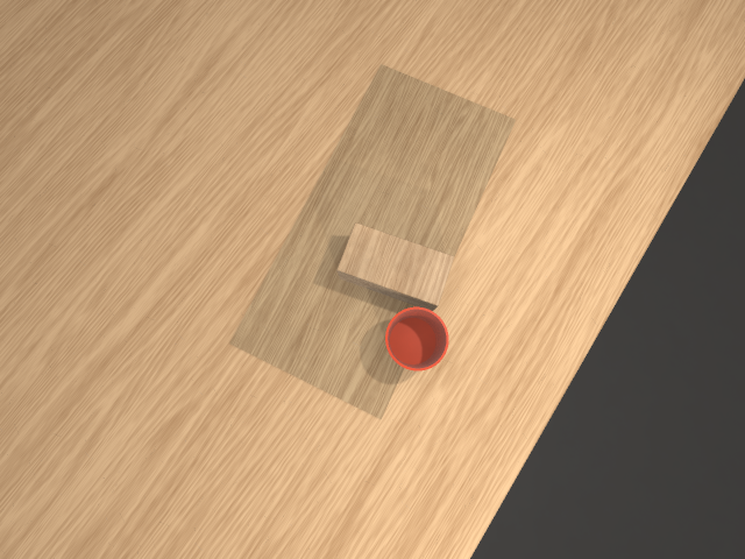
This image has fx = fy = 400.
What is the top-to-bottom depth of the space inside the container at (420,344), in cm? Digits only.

4.7

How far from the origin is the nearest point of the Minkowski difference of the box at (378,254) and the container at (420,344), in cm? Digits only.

0.7

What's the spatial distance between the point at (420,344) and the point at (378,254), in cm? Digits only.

12.0

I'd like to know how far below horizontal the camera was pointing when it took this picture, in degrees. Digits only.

78

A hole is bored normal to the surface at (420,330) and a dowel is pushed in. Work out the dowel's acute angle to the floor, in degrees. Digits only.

90

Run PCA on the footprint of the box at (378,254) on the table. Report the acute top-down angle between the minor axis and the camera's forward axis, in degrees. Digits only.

20

